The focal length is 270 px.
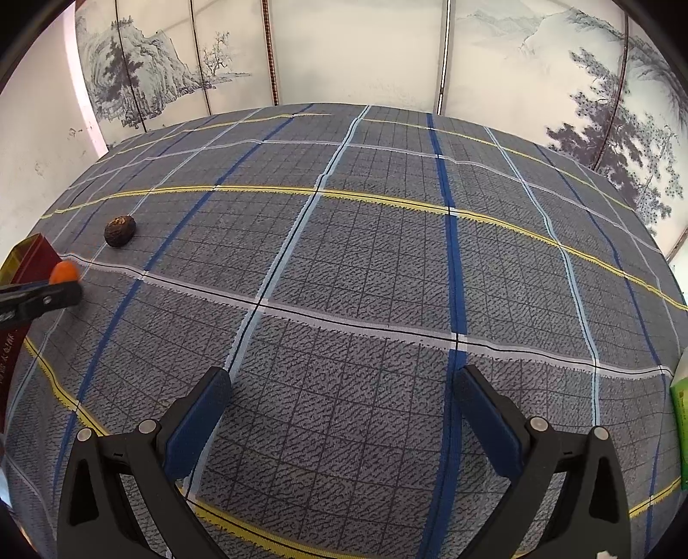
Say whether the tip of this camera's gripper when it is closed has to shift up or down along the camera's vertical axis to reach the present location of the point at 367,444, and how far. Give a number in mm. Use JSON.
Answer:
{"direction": "down", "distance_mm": 26}

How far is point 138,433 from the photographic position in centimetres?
5.2

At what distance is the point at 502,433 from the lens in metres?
0.062

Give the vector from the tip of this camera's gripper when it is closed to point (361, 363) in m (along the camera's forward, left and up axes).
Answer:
(-0.011, -0.007, 0.004)

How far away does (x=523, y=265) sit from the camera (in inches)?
6.01

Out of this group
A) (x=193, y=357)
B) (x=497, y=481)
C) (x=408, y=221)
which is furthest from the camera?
(x=408, y=221)

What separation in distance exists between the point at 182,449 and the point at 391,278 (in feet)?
0.423

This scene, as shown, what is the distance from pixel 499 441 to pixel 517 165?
13.10 inches

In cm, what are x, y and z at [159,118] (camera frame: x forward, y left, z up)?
(88.4, 93.3, 88.7)

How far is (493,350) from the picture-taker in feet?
0.387

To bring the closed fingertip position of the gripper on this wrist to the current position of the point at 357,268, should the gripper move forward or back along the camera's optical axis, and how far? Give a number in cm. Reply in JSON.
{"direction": "forward", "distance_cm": 2.2}

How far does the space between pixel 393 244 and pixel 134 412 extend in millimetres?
184

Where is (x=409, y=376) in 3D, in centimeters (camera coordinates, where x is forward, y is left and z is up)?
(11.3, -3.0, -3.8)

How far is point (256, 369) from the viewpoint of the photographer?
0.117m

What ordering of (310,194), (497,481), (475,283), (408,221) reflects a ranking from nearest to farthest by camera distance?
(497,481) < (475,283) < (408,221) < (310,194)

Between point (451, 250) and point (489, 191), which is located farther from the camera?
point (489, 191)

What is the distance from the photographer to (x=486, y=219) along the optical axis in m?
0.181

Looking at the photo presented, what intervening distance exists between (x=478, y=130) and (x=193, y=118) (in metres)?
1.207

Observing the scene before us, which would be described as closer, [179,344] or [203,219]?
[179,344]

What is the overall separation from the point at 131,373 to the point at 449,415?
16.9 centimetres

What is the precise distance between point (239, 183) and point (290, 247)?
0.361 ft

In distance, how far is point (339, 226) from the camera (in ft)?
0.573

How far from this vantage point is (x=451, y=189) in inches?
8.07

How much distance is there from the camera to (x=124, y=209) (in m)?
0.217

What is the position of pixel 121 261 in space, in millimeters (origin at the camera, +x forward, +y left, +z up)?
(165, 188, 26)

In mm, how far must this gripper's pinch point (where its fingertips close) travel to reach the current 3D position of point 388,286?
49

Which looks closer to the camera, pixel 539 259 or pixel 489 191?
pixel 539 259
